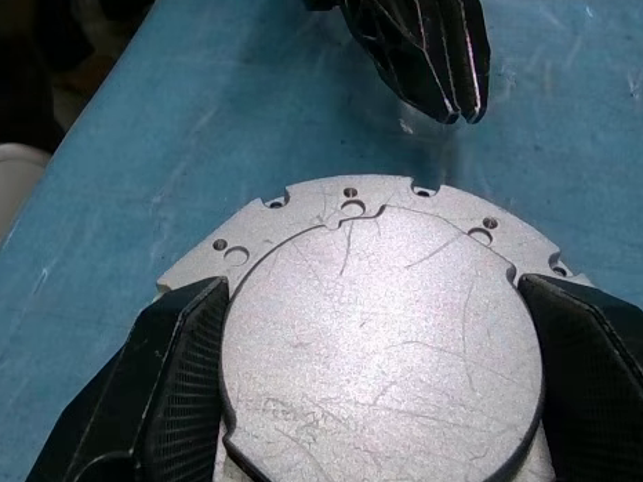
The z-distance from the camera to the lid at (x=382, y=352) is 0.086 metres.
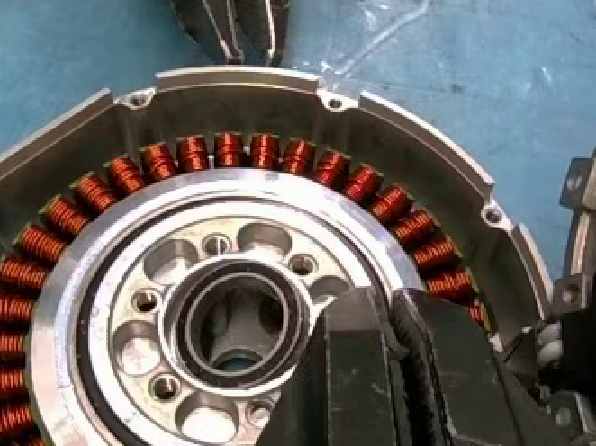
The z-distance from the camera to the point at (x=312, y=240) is 0.117 metres.
